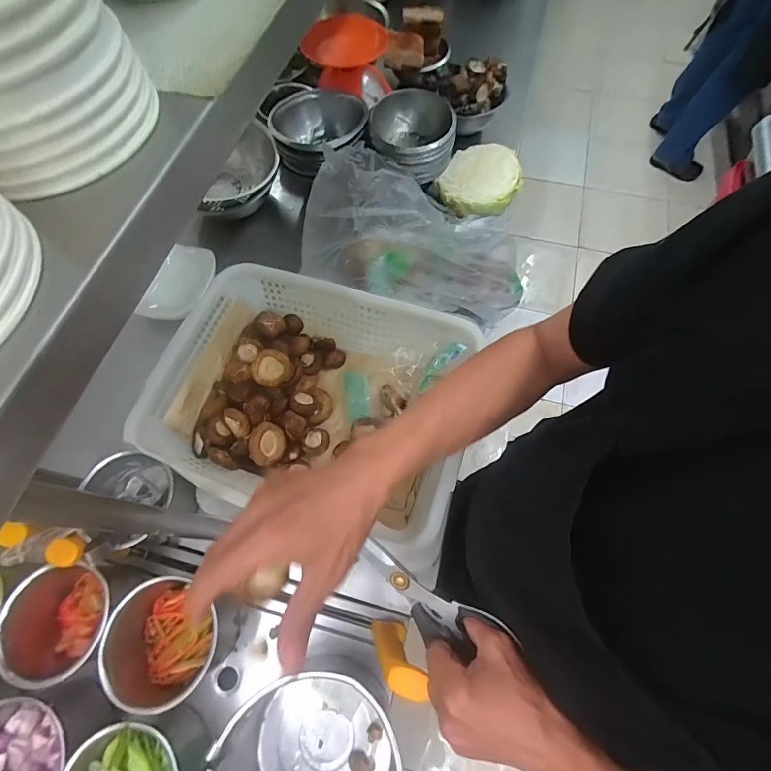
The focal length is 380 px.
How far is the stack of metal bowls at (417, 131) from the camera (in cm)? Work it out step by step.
Edge pixels: (420, 88), (420, 185)
Actual span ≈ 17.6 cm
Apparent span = 185 − 88 = 97 px
Depth = focal length × actual span / apparent span = 380 × 17.6 / 97 = 68.9 cm
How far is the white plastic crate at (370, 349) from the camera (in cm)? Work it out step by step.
Edge pixels: (147, 377), (454, 488)
Actual span ≈ 44.7 cm
Apparent span = √((454 − 147)² + (488 − 377)²) = 326 px
Depth = focal length × actual span / apparent span = 380 × 44.7 / 326 = 52.1 cm
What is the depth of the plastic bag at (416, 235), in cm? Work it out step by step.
Edge pixels: (303, 219), (522, 286)
Actual span ≈ 35.9 cm
Apparent span = √((522 − 303)² + (286 − 219)²) = 229 px
Depth = focal length × actual span / apparent span = 380 × 35.9 / 229 = 59.6 cm
